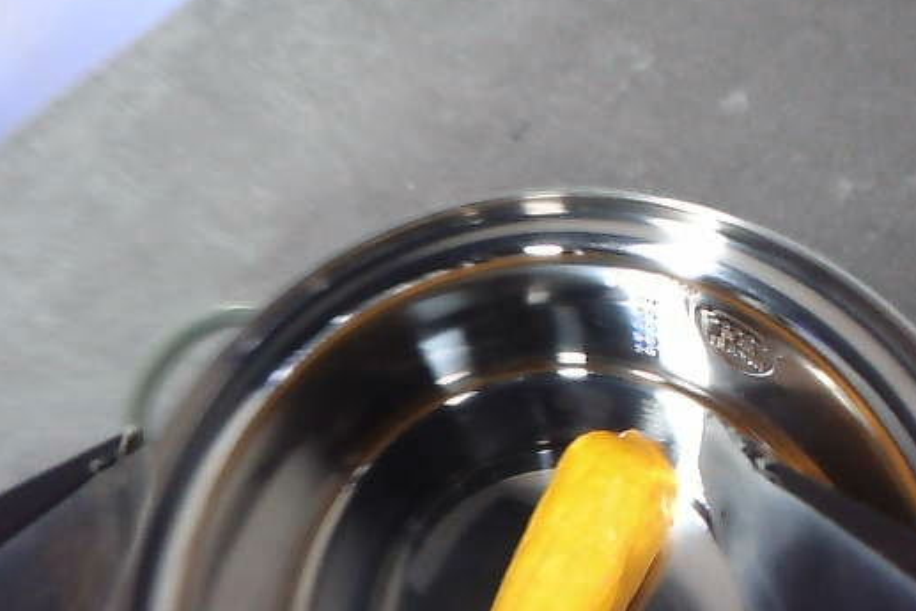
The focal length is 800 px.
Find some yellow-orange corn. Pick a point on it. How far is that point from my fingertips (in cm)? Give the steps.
Where the fingertips would meet: at (431, 451), depth ≈ 13.4 cm
Yellow-orange corn: at (589, 567), depth ≈ 24.0 cm
Ahead = object depth - fingertip depth = 24.0 - 13.4 = 10.6 cm
Right of the fingertips ≈ 4.7 cm
Down from the fingertips ≈ 5.5 cm
Distance = √(ahead² + right² + down²) = √(10.6² + 4.7² + 5.5²) = 12.8 cm
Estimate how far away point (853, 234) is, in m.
0.380
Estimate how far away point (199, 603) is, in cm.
24.5
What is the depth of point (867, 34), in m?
0.446
